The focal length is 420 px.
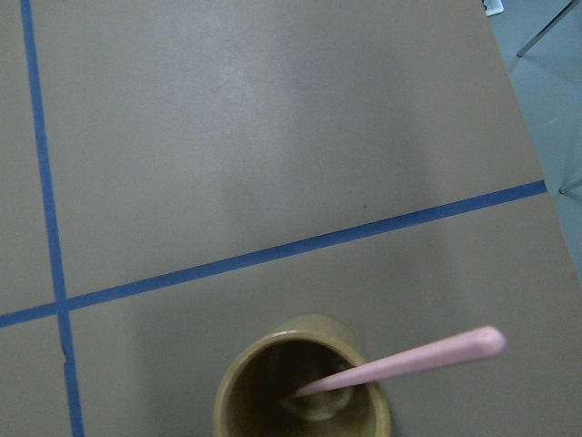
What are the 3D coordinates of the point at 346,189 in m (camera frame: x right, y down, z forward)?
(0.044, -0.022, 0.339)

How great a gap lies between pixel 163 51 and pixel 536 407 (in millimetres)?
413

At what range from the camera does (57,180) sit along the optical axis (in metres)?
0.362

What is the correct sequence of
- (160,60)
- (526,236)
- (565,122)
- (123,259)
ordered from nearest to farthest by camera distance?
(526,236), (123,259), (160,60), (565,122)

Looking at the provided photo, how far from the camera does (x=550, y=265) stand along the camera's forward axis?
12.48 inches

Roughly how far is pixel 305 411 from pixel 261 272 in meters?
0.107

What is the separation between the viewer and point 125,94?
1.208 feet

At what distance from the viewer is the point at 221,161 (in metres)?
0.352

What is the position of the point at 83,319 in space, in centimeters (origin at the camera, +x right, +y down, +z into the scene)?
(-17.0, 8.3, 34.2)

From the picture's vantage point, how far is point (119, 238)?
13.76 inches

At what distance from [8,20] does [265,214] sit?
30.8cm

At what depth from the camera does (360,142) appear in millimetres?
344

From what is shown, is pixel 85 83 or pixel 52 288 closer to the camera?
pixel 52 288

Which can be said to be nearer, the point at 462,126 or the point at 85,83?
the point at 462,126

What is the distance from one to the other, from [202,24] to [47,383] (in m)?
0.328

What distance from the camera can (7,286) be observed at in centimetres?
35.2

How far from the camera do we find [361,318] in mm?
323

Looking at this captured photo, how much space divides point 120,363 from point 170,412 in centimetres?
5.6

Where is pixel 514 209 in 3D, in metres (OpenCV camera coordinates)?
(0.172, -0.006, 0.325)

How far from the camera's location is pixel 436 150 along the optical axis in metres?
0.337

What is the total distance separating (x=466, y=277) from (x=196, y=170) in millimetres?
232

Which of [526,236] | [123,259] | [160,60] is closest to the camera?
[526,236]

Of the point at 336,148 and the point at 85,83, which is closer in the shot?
the point at 336,148
